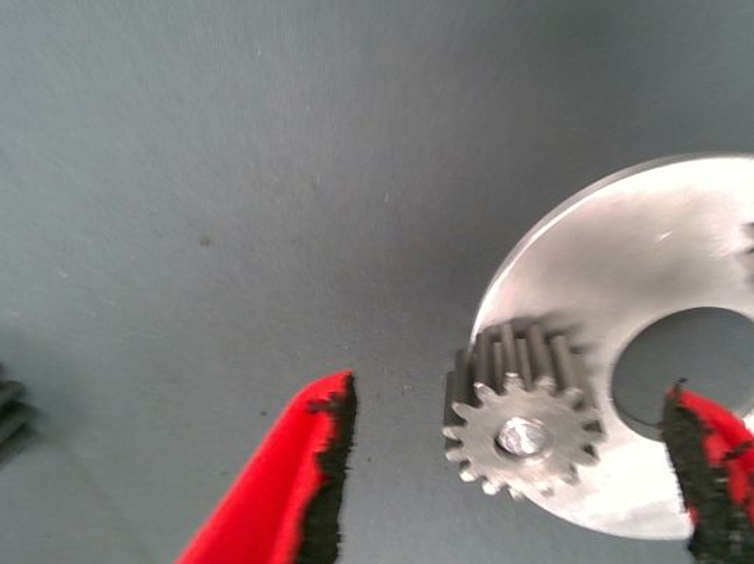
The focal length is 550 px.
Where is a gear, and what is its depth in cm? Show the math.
Position in the image: (522, 430)
Edges: (518, 499), (527, 329)
Size in pixels = sqrt((527 - 518)**2 + (499 - 329)**2) = 170 px
Physical size ~ 4.7 cm
Distance from the camera = focal length * physical size / size in pixels = 550 * 4.7 / 170 = 15.2 cm
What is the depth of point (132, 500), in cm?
20.8
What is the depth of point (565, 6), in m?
0.14
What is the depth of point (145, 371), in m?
0.18
